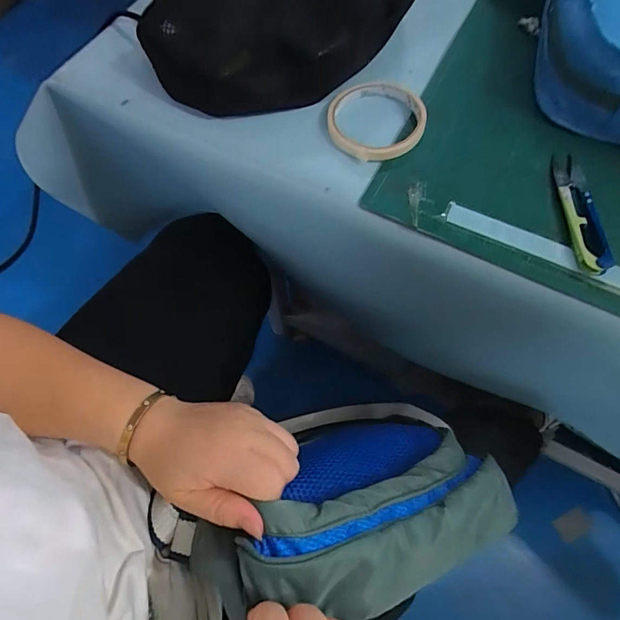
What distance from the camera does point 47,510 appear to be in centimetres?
20.7

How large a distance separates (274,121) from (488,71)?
0.222 meters

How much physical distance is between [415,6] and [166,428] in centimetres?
46.7

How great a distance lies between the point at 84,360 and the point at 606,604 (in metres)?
1.141

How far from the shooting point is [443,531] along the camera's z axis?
0.836 feet

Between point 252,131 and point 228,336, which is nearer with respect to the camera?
point 252,131

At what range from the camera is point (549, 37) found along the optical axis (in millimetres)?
380

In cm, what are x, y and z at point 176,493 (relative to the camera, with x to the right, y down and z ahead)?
(-8.4, 11.5, 25.2)

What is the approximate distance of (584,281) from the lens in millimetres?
306

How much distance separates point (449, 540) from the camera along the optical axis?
0.839ft

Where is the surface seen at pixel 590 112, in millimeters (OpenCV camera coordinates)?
(243, -171, 350)

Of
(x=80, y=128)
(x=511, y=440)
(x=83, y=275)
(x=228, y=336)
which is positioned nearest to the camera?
(x=80, y=128)

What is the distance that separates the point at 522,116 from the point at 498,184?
0.091 meters

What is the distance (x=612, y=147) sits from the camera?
14.19 inches

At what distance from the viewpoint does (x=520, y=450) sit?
699mm

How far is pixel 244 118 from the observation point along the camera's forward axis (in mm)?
369

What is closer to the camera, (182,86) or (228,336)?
(182,86)

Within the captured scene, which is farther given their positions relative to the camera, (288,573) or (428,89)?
(428,89)

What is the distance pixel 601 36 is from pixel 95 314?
555 millimetres

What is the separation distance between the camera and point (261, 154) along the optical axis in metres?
0.347

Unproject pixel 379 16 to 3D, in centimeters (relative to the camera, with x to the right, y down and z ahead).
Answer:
(6.0, -25.2, 34.5)

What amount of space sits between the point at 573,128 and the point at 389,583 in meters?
0.399

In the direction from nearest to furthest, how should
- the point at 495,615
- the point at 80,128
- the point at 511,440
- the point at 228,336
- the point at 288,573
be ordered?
the point at 288,573 < the point at 80,128 < the point at 228,336 < the point at 511,440 < the point at 495,615
